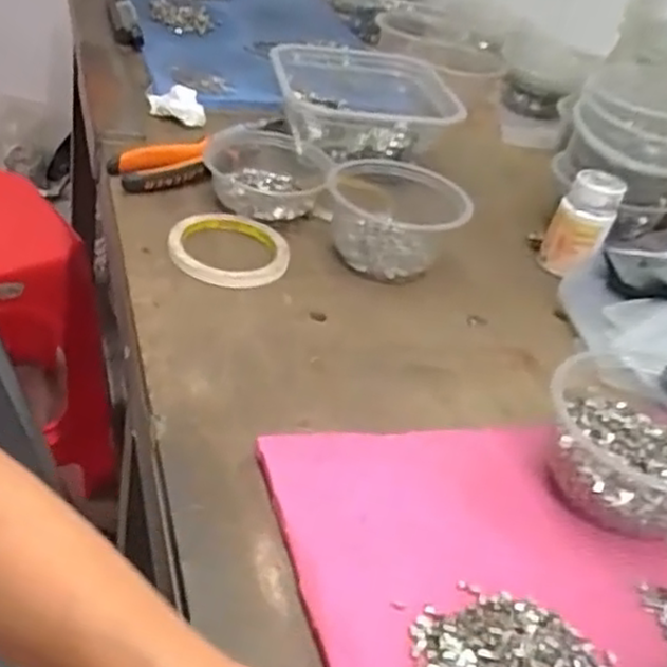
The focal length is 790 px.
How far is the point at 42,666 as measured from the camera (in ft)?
0.933

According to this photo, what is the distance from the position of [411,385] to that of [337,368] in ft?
0.178

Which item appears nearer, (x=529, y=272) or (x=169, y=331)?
(x=169, y=331)

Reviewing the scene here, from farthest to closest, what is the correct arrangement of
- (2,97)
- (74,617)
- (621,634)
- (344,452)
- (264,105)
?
(2,97) > (264,105) > (344,452) > (621,634) > (74,617)

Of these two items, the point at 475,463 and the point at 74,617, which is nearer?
the point at 74,617

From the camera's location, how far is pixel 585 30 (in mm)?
1087

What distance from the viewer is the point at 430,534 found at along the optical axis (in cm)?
43.6

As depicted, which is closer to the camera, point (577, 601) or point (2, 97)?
point (577, 601)

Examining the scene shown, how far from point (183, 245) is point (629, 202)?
1.257 feet

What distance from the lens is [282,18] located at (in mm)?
1086

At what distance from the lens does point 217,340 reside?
54.4cm

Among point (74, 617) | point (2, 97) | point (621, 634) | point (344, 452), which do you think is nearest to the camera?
point (74, 617)

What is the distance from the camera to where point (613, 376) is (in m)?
0.588

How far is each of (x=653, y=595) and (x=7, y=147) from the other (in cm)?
159.7

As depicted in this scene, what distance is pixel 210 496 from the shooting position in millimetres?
440

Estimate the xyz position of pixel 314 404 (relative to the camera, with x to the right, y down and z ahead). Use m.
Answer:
(-0.014, 0.047, 0.524)

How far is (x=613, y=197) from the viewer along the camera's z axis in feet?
2.195

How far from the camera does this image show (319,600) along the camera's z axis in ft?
1.270

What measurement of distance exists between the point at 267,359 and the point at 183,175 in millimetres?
247

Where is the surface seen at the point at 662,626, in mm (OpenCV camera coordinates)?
(162, 148, 420)

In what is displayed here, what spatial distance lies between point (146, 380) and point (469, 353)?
0.807ft

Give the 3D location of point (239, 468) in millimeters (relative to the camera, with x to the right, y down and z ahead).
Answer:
(-57, 80, 459)

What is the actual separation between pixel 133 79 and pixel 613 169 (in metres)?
0.528
